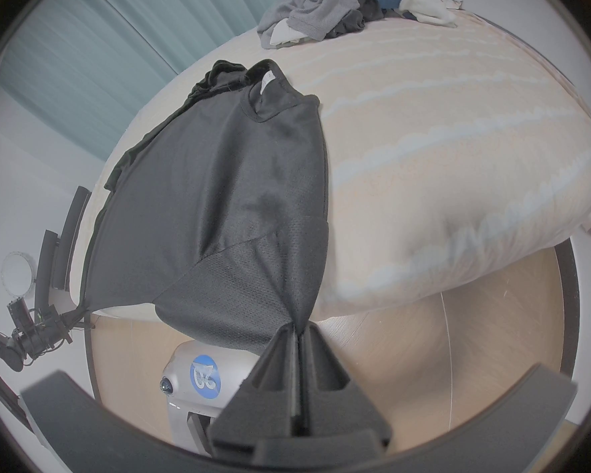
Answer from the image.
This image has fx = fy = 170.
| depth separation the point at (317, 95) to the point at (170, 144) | 7.2 centimeters |
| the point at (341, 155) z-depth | 11.7 centimeters |
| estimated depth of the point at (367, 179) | 10.4 centimeters |
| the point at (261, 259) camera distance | 10.7 centimeters |
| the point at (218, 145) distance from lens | 15.0 centimeters |
